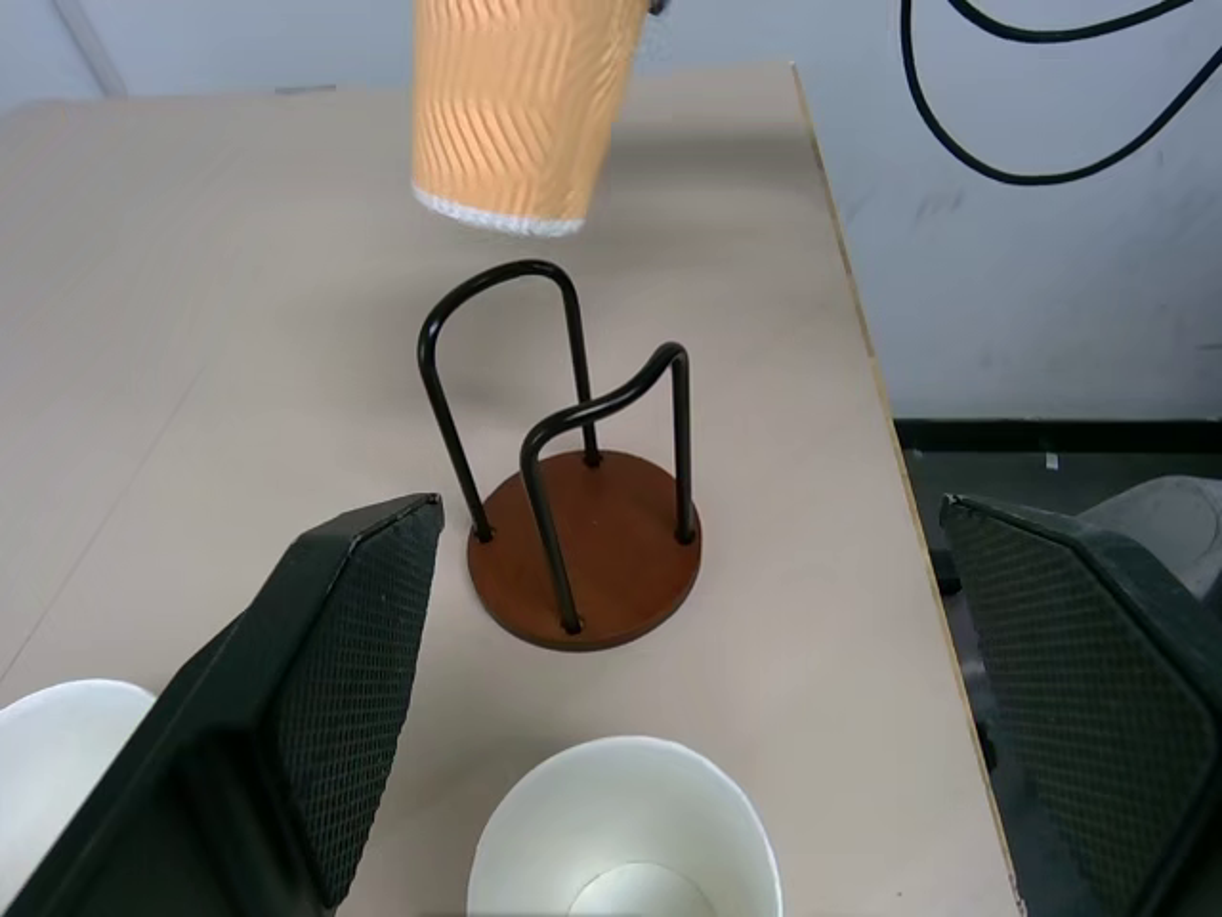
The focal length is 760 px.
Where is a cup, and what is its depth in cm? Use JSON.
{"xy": [621, 826], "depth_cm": 21.8}
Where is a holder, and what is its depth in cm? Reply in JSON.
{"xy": [625, 520], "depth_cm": 32.4}
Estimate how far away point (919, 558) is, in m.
0.309
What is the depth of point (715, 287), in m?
0.438
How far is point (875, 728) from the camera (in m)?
0.267
